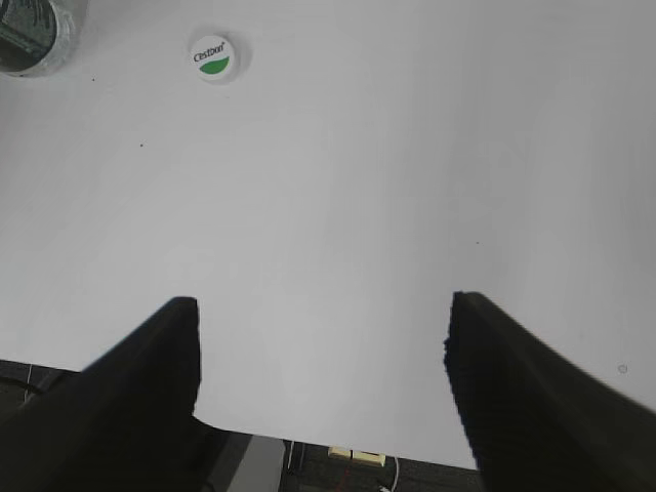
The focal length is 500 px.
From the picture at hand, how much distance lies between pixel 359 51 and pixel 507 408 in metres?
0.294

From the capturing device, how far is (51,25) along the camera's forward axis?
1.052 feet

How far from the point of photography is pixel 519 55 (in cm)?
33.5

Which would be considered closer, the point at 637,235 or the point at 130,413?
the point at 130,413

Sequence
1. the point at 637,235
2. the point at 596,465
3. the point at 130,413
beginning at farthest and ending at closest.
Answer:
the point at 637,235 → the point at 130,413 → the point at 596,465

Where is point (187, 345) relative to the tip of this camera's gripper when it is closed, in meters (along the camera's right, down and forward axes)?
(-0.030, 0.000, -0.012)

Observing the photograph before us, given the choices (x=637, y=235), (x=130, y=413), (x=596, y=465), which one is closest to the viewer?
(x=596, y=465)

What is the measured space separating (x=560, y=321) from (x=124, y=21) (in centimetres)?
35.9

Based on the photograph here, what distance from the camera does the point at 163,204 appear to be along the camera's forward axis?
1.150 ft

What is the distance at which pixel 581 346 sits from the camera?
1.110 feet

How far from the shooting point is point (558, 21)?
0.333m

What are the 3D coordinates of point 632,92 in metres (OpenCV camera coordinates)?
(0.198, -0.089, 0.332)

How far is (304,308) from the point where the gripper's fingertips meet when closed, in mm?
229

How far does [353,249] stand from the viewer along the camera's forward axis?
0.345 meters

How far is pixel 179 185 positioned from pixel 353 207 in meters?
0.121

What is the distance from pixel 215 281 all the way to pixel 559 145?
24.9cm

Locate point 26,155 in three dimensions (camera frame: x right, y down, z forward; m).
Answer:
(-0.212, -0.051, 0.354)

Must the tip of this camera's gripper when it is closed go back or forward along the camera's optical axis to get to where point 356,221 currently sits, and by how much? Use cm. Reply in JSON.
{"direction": "forward", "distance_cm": 22.3}

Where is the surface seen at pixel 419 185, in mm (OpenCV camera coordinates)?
(61, -29, 341)

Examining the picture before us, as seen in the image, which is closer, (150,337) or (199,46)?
(150,337)

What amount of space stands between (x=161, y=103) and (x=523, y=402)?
0.326m

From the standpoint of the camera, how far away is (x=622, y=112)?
1.093ft

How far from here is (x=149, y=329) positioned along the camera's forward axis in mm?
99

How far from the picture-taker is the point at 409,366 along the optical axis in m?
0.344

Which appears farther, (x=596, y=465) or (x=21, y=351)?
(x=21, y=351)

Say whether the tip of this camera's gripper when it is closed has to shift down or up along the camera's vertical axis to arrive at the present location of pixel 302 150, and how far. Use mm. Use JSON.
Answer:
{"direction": "up", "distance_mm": 79}

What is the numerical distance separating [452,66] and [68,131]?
26.7cm
